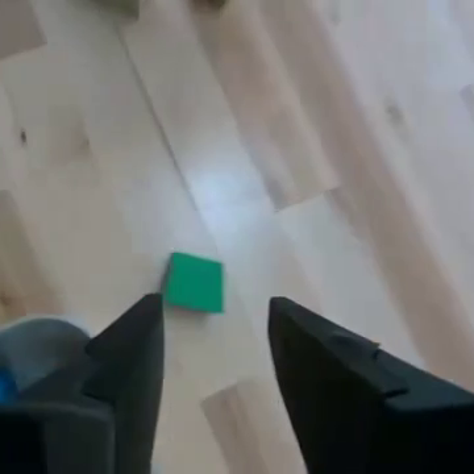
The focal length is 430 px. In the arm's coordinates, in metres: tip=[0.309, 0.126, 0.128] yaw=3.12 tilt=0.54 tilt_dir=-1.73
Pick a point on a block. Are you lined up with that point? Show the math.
Block: at (195, 285)
Where the gripper would land: (182, 313)
Error right in the image ≈ 0.007 m
Error up in the image ≈ 0.016 m
Image right, in the arm's axes = (cos(yaw), sin(yaw)) = (cos(3.12), sin(3.12)) = (-1.000, 0.022)
Image up, in the arm's axes = (-sin(yaw), cos(yaw)) = (-0.022, -1.000)
Move = error right * image right + error up * image up = 0.007 * (-1.000, 0.022) + 0.016 * (-0.022, -1.000) = (-0.007, -0.016) m
Goal = tip + move = (0.309, 0.126) + (-0.007, -0.016) = (0.302, 0.110) m
Length of the move = sqrt((-0.007)^2 + (-0.016)^2) = 0.017 m
Lined up (within 0.02 m)? 0.017 < 0.02, so yes
